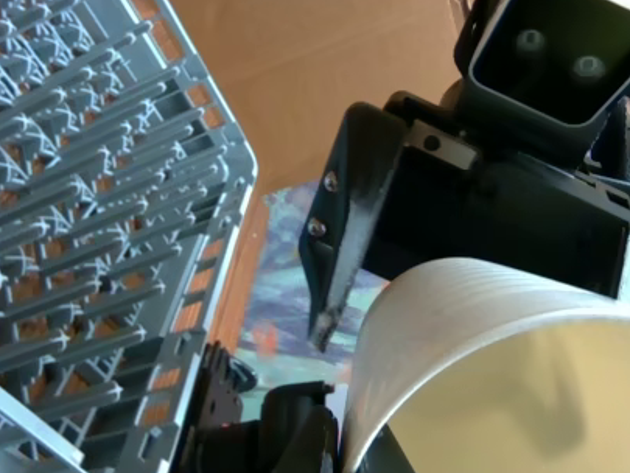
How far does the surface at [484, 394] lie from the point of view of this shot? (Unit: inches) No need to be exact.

5 in

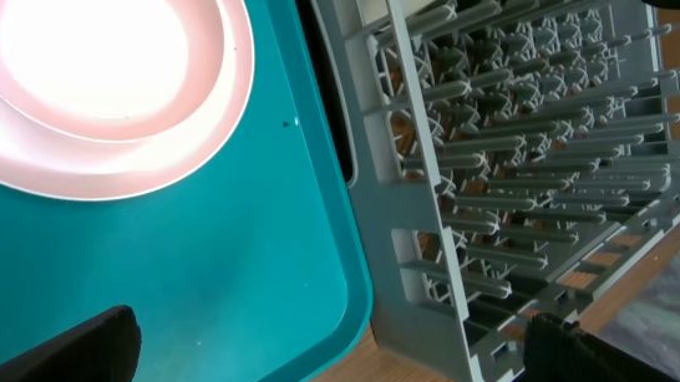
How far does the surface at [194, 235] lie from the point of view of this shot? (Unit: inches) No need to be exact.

11 in

